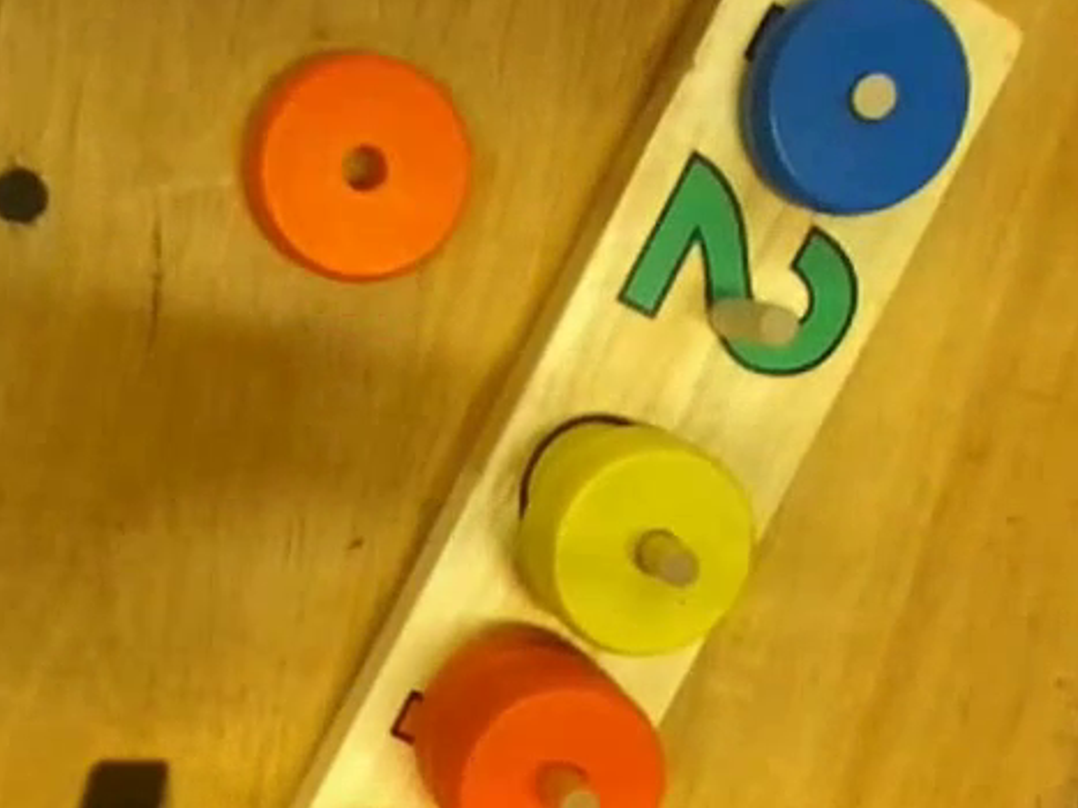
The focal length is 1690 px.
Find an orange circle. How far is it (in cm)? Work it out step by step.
Position in the image: (361, 137)
Edges: (330, 276), (385, 56)
Size in pixels = sqrt((385 - 330)**2 + (276 - 56)**2) = 227 px
True size ~ 3.6 cm
Depth = focal length * true size / size in pixels = 1690 * 3.6 / 227 = 26.8 cm
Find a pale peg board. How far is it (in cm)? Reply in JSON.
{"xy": [617, 363], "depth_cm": 29.5}
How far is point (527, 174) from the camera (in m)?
0.295
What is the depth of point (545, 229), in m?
0.298
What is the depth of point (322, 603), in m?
0.308
